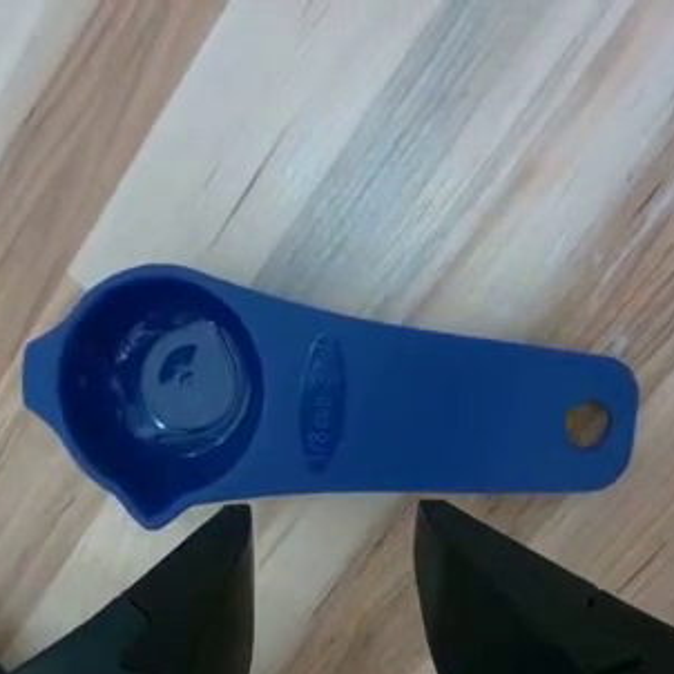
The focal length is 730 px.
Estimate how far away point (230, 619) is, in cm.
7.9
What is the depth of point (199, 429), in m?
0.175
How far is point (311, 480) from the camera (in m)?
0.153
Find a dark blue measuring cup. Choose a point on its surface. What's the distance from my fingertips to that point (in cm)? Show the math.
Where the fingertips would meet: at (332, 535), depth: about 11.0 cm
Dark blue measuring cup: at (217, 391), depth: about 17.4 cm
Ahead = object depth - fingertip depth = 17.4 - 11.0 = 6.4 cm
Right of the fingertips: about -2.2 cm
Down from the fingertips: about -2.3 cm
Distance = sqrt(ahead^2 + right^2 + down^2) = sqrt(6.4^2 + (-2.2)^2 + (-2.3)^2) = 7.1 cm
